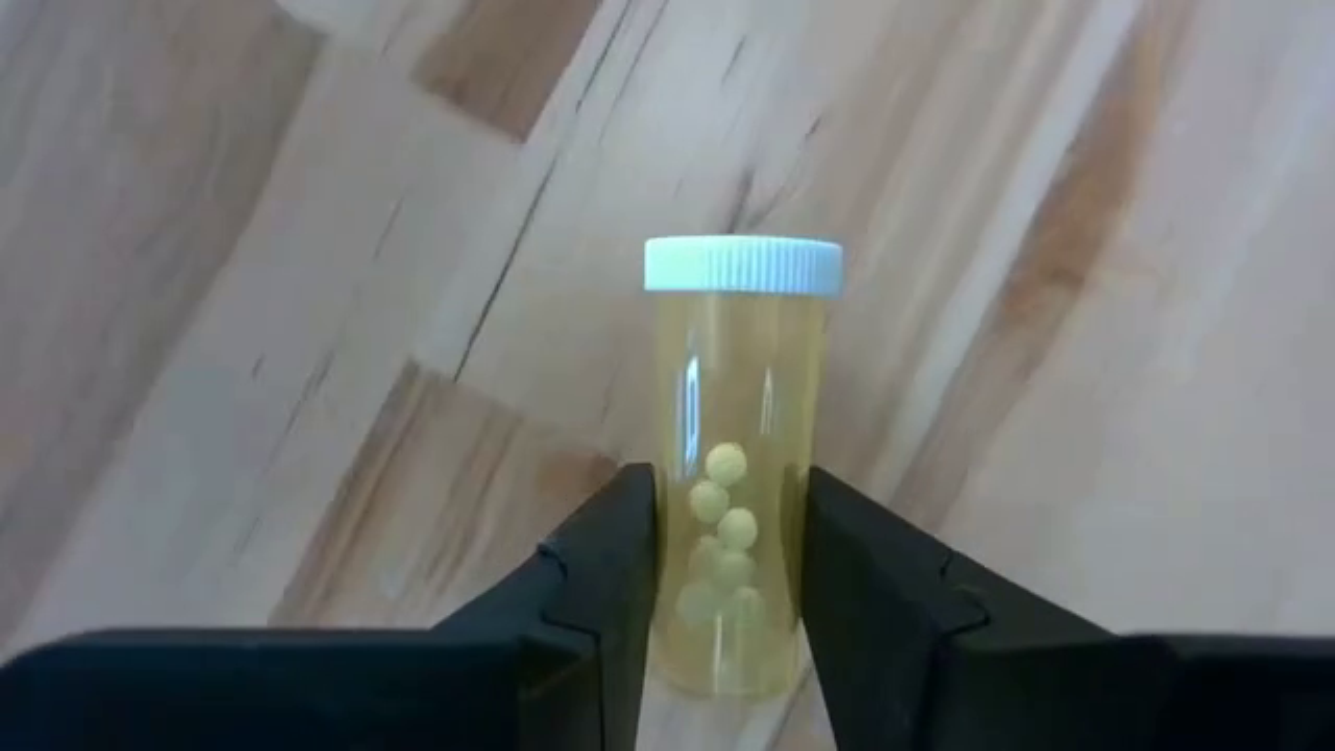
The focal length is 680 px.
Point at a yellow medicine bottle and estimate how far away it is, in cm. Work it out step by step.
Location: (743, 288)
Edges: (743, 236), (743, 695)
Apparent size = 695 − 236 = 459 px
Real size ≈ 6.3 cm
Depth = focal length × real size / apparent size = 680 × 6.3 / 459 = 9.3 cm
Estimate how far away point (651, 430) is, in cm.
12.0
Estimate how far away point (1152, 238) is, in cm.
13.2
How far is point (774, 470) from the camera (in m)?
0.09
